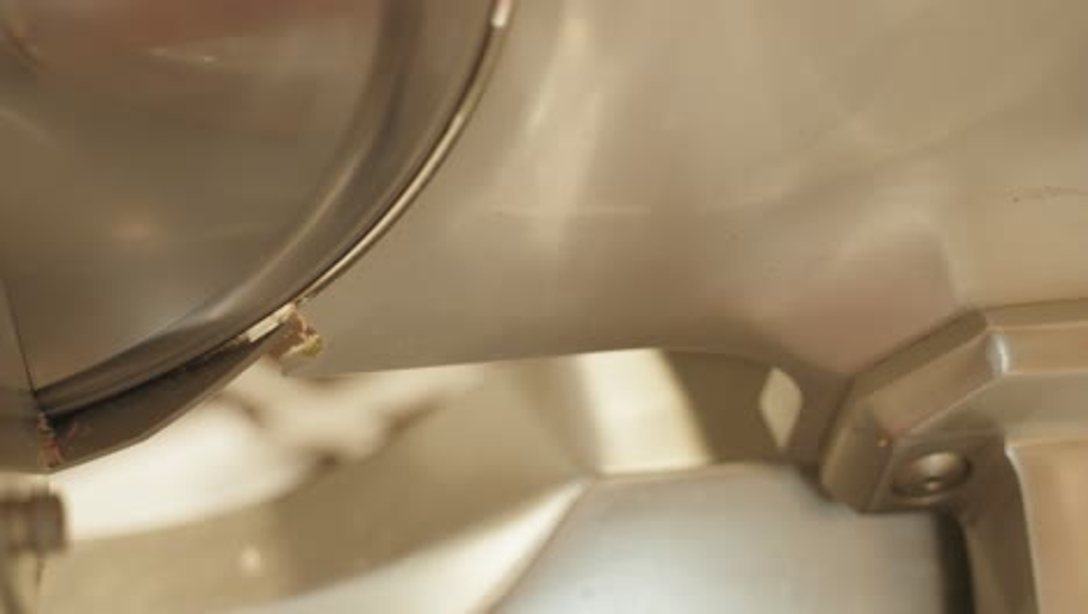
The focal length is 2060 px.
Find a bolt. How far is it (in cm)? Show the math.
Pixel: (931, 475)
Edge pixels: (893, 487), (970, 466)
Size in the image = sqrt((970 - 893)^2 + (487 - 466)^2) = 80 px
True size ≈ 1.3 cm
Distance from the camera = focal length * true size / size in the image = 2060 * 1.3 / 80 = 33.5 cm
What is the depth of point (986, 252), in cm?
31.1
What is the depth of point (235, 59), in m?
0.28
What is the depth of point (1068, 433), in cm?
32.6
